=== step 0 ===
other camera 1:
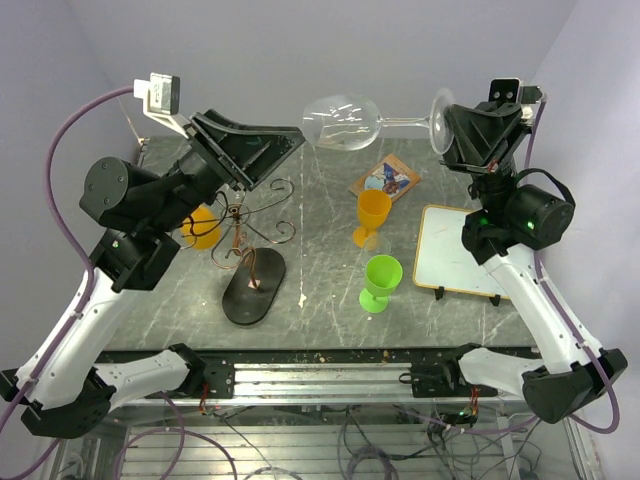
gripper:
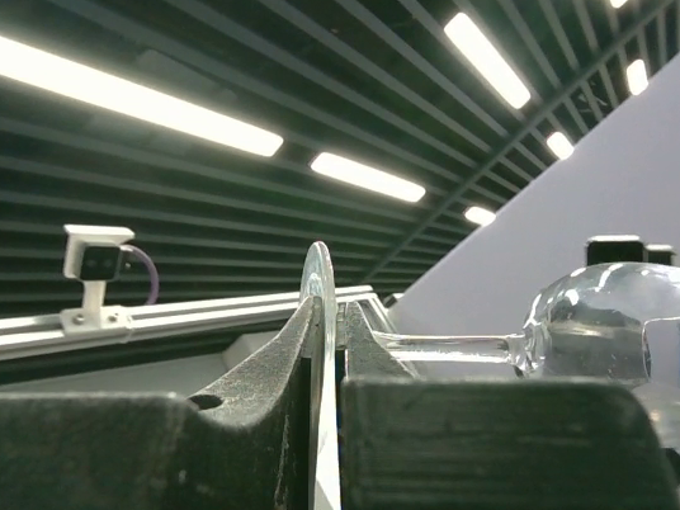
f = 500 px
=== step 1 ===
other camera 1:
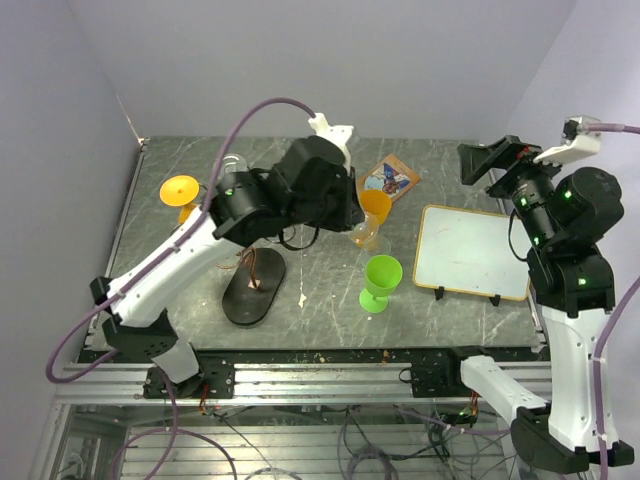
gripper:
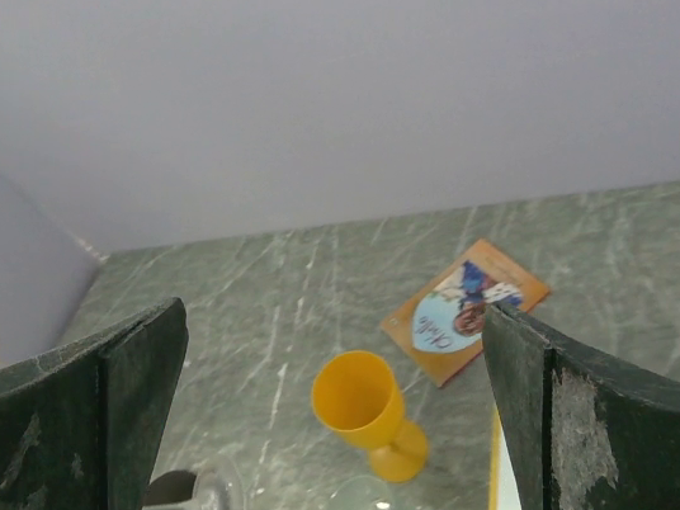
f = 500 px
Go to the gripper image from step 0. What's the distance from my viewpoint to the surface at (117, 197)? 262 cm
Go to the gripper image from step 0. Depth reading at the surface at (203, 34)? 218 cm
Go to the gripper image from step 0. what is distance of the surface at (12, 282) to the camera 270 cm
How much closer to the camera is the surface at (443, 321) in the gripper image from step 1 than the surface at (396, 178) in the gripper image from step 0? 277 cm
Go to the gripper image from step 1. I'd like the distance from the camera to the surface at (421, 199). 81 cm
